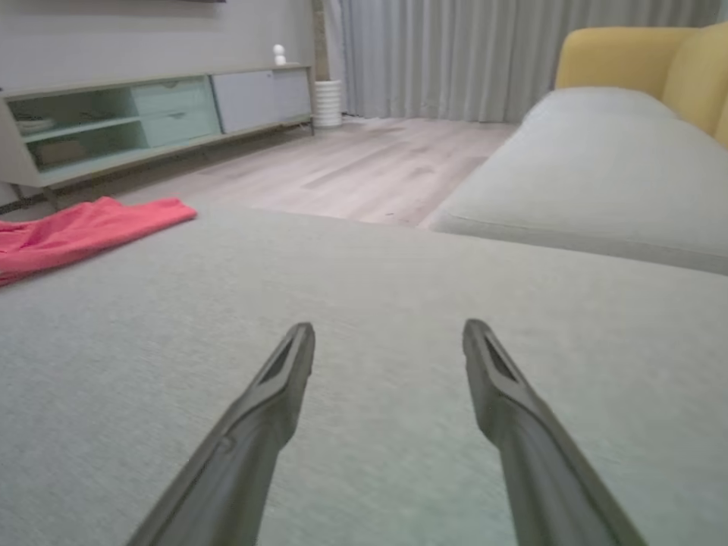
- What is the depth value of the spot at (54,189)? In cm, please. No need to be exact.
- approximately 179cm
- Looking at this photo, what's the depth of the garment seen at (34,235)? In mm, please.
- approximately 423mm
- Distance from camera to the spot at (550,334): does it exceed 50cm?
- no
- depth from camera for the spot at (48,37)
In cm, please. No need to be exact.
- approximately 176cm
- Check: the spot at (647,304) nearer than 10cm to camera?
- no
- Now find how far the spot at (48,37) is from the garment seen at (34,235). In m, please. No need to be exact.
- approximately 1.98m
